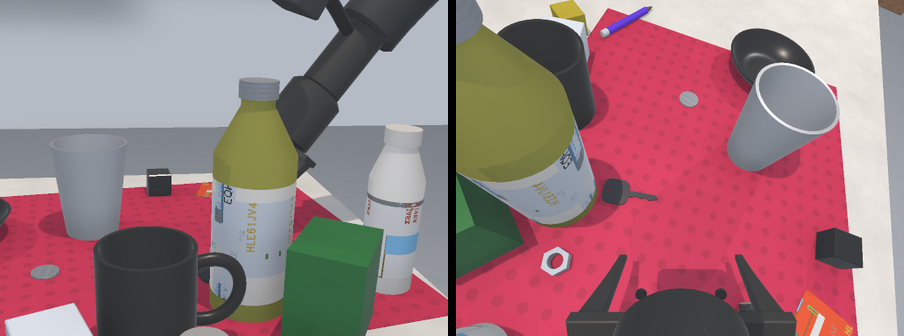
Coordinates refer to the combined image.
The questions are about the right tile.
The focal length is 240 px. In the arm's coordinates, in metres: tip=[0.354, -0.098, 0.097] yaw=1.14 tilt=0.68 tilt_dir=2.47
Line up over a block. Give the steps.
Block: at (839, 248)
Going straight down, the gripper lands at: (669, 262)
Gap right in the image ≈ 0.158 m
Gap up in the image ≈ 0.012 m
Image right, in the arm's axes = (cos(yaw), sin(yaw)) = (cos(1.14), sin(1.14)) = (0.418, 0.909)
Image up, in the arm's axes = (-sin(yaw), cos(yaw)) = (-0.909, 0.418)
Move = gap right · image right + gap up · image up = 0.158 · (0.418, 0.909) + 0.012 · (-0.909, 0.418) = (0.055, 0.149) m
New position = tip + move = (0.354, -0.098) + (0.055, 0.149) = (0.409, 0.051) m
Length of the move = √(0.055² + 0.149²) = 0.159 m
Lined up before the move (within 0.02 m)? 0.159 ≥ 0.02, so no
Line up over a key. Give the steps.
Key: at (621, 192)
Going straight down, the gripper lands at: (669, 262)
Gap right in the image ≈ -0.049 m
Gap up in the image ≈ 0.063 m
Image right, in the arm's axes = (cos(yaw), sin(yaw)) = (cos(1.14), sin(1.14)) = (0.418, 0.909)
Image up, in the arm's axes = (-sin(yaw), cos(yaw)) = (-0.909, 0.418)
Move = gap right · image right + gap up · image up = -0.049 · (0.418, 0.909) + 0.063 · (-0.909, 0.418) = (-0.078, -0.018) m
New position = tip + move = (0.354, -0.098) + (-0.078, -0.018) = (0.276, -0.116) m
Length of the move = √((-0.078)² + (-0.018)²) = 0.080 m
Lined up before the move (within 0.02 m)? 0.080 ≥ 0.02, so no
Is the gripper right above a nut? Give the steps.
Nut: at (550, 256)
Going straight down, the gripper lands at: (669, 262)
Gap right in the image ≈ -0.099 m
Gap up in the image ≈ 0.003 m
Image right, in the arm's axes = (cos(yaw), sin(yaw)) = (cos(1.14), sin(1.14)) = (0.418, 0.909)
Image up, in the arm's axes = (-sin(yaw), cos(yaw)) = (-0.909, 0.418)
Move = gap right · image right + gap up · image up = -0.099 · (0.418, 0.909) + 0.003 · (-0.909, 0.418) = (-0.044, -0.089) m
New position = tip + move = (0.354, -0.098) + (-0.044, -0.089) = (0.310, -0.187) m
Length of the move = √((-0.044)² + (-0.089)²) = 0.099 m
Lined up (within 0.02 m)? 0.099 ≥ 0.02, so no
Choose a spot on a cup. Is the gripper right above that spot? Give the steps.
Cup: at (791, 106)
Going straight down, the gripper lands at: (669, 262)
Gap right in the image ≈ 0.117 m
Gap up in the image ≈ 0.150 m
Image right, in the arm's axes = (cos(yaw), sin(yaw)) = (cos(1.14), sin(1.14)) = (0.418, 0.909)
Image up, in the arm's axes = (-sin(yaw), cos(yaw)) = (-0.909, 0.418)
Move = gap right · image right + gap up · image up = 0.117 · (0.418, 0.909) + 0.150 · (-0.909, 0.418) = (-0.087, 0.169) m
New position = tip + move = (0.354, -0.098) + (-0.087, 0.169) = (0.267, 0.071) m
Length of the move = √((-0.087)² + 0.169²) = 0.190 m
Lined up (within 0.02 m)? 0.190 ≥ 0.02, so no
